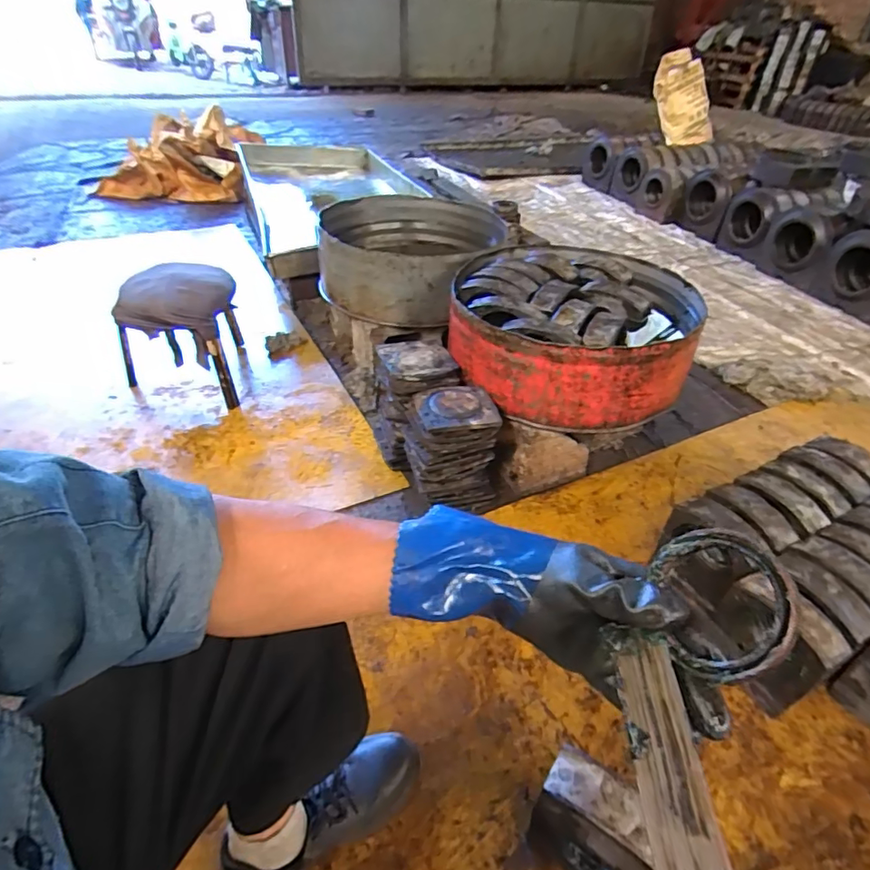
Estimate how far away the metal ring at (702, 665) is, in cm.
32.8
